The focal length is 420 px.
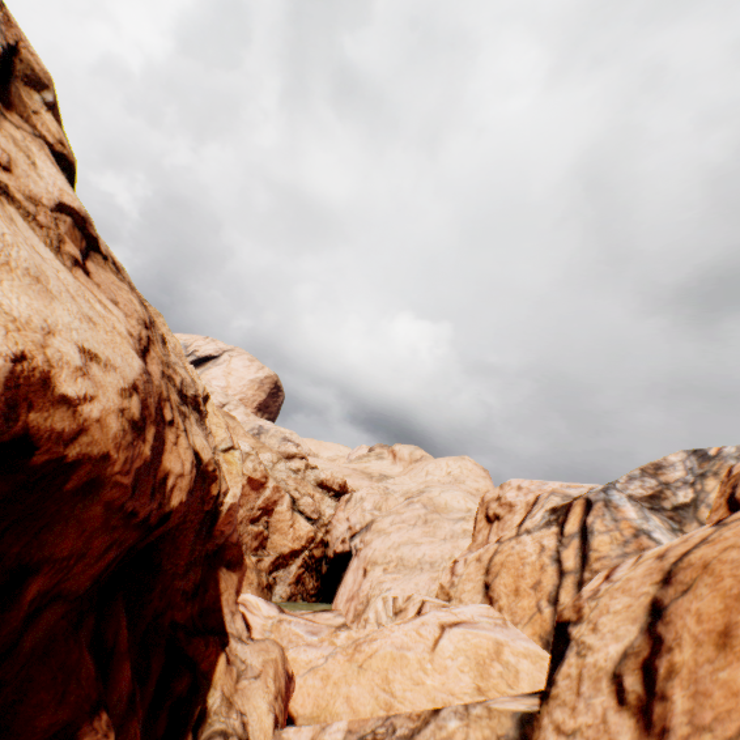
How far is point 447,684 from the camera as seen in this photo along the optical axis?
13660mm

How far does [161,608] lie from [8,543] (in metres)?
7.05

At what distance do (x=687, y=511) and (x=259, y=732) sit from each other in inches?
625

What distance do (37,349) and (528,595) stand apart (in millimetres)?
17784

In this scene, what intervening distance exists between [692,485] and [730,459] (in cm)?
165

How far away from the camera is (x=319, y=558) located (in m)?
34.0

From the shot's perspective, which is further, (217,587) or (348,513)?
(348,513)

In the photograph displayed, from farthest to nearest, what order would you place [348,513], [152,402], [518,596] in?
1. [348,513]
2. [518,596]
3. [152,402]

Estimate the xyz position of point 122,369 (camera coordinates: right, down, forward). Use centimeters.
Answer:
(-379, -1, 659)

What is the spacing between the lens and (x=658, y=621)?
7128 millimetres

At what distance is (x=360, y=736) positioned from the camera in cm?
944

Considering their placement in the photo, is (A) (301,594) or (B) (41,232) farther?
(A) (301,594)

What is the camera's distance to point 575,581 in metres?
15.0

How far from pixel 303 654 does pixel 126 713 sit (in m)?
11.8

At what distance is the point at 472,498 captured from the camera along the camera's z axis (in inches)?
1265

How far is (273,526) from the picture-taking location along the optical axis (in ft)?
105

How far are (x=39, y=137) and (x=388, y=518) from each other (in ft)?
88.5

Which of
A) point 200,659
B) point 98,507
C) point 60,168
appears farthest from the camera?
point 200,659

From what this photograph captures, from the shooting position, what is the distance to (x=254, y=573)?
2942 centimetres

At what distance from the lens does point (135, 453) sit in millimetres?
6305

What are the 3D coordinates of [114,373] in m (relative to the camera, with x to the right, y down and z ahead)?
(-3.70, 0.05, 6.24)

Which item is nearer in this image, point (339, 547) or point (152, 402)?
point (152, 402)

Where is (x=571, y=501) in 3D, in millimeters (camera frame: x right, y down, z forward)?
(8727, 5665, 17680)
